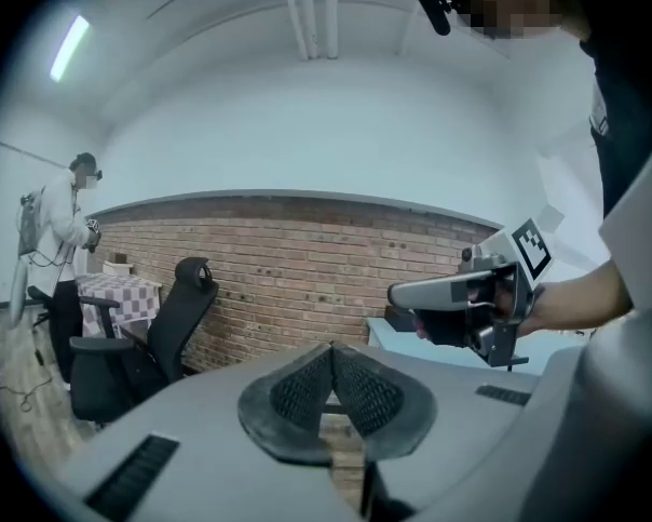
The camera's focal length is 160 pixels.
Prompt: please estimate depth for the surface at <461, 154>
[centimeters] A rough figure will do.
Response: The z-distance from the camera to the surface at <461, 154> is 79 cm.

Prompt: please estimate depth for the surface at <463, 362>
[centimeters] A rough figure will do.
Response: The z-distance from the camera to the surface at <463, 362> is 42 cm.

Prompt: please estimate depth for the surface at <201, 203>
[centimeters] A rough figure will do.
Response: The z-distance from the camera to the surface at <201, 203> is 101 cm.

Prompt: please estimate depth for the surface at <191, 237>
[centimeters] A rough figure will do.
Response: The z-distance from the camera to the surface at <191, 237> is 101 cm.

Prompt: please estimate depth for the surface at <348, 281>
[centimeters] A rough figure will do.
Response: The z-distance from the camera to the surface at <348, 281> is 95 cm.

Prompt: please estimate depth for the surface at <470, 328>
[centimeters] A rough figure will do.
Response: The z-distance from the camera to the surface at <470, 328> is 15 cm.

